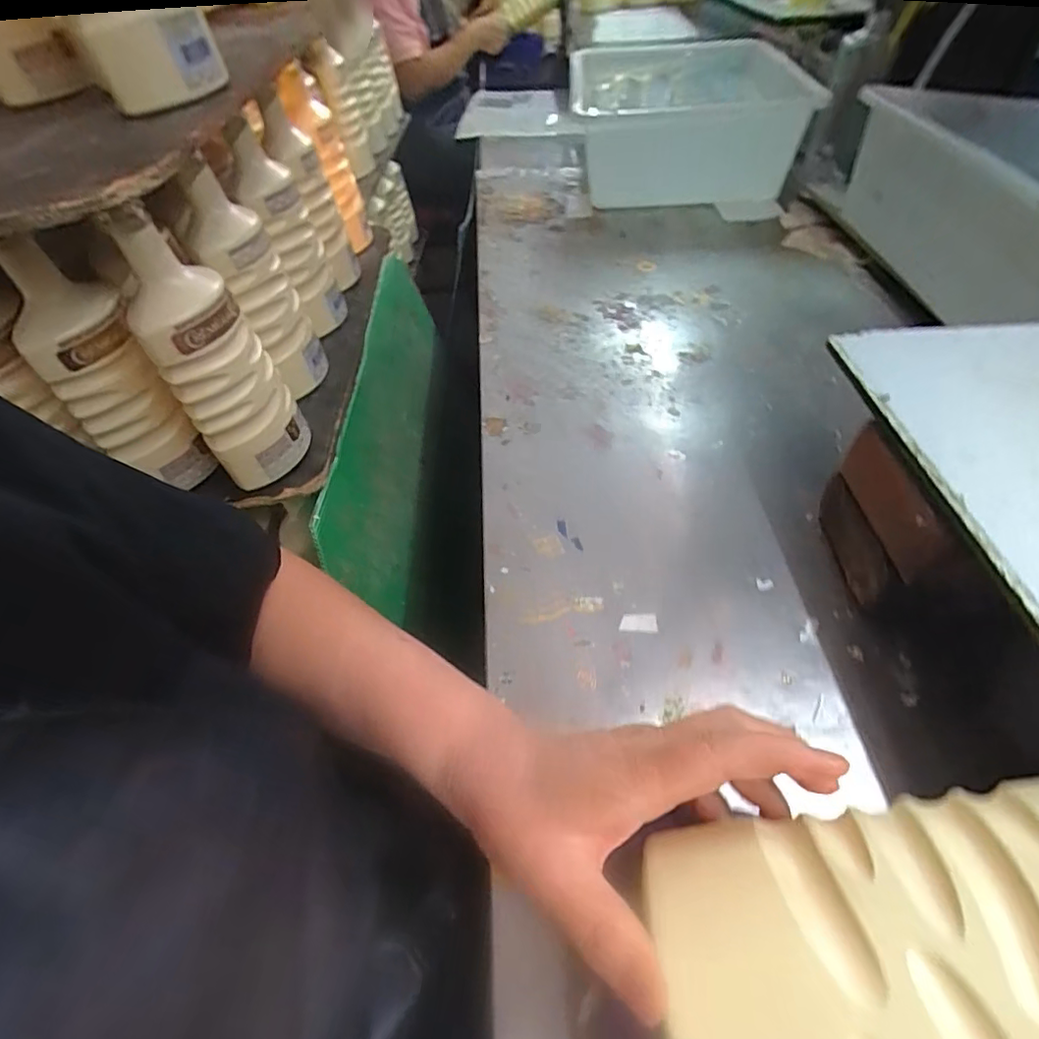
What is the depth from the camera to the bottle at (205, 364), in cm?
46.9
